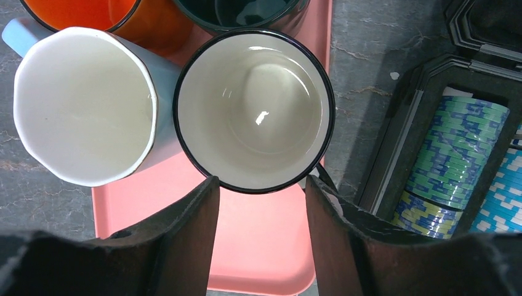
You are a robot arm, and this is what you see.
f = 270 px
### whats the distance to the orange cup seen at 149,21 from the gripper fingers
Reply in plain English.
It measures 12.8 centimetres.

### For alignment with the light blue cup seen at 95,84, would you move the gripper left or right? Reply in plain English.
Left, judging by the image.

### Can you tell me the distance from the gripper's fingers to the white dark-rimmed cup seen at 231,86? Reply in plain English.
About 7.5 centimetres from the white dark-rimmed cup seen at 231,86.

### Robot, how far are your fingertips from the pink tray seen at 261,258? Reply in plain English.
Close to 14.0 centimetres.

